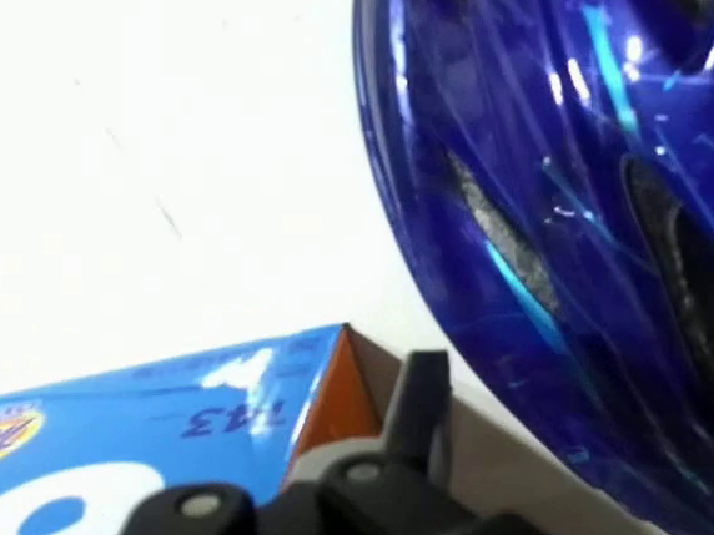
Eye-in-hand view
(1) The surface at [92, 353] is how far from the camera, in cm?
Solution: 45.1
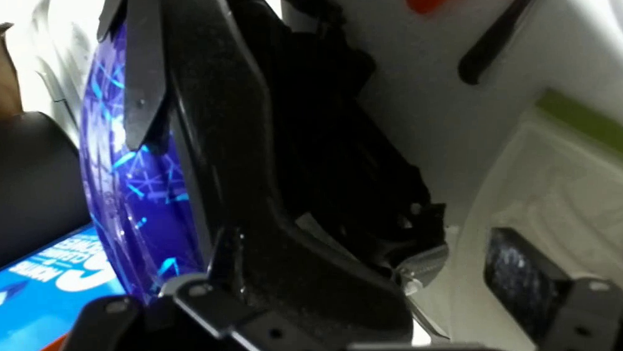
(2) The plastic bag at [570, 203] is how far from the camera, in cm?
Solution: 27.6
